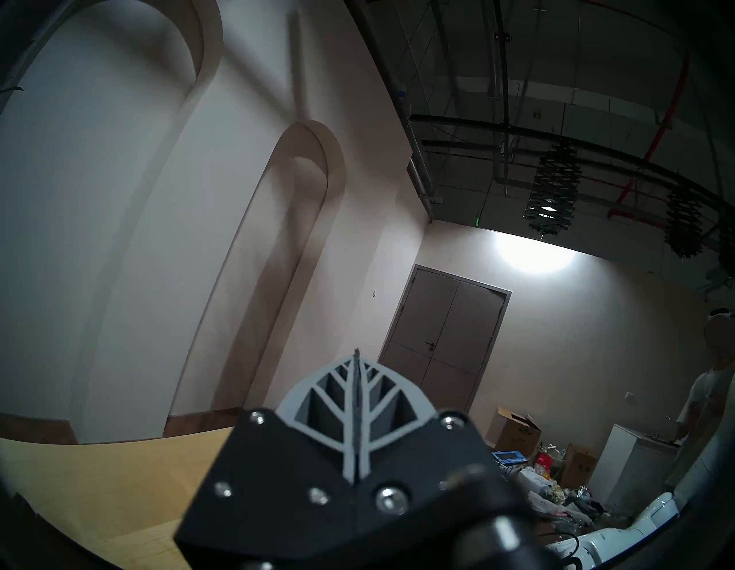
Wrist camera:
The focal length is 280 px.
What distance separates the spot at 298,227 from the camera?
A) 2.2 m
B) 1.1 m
A) 2.2 m
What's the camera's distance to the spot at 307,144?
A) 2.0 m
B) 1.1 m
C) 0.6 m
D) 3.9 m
A) 2.0 m
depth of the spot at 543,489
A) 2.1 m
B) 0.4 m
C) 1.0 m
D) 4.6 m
A) 2.1 m
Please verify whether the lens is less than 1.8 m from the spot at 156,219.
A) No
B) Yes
B) Yes
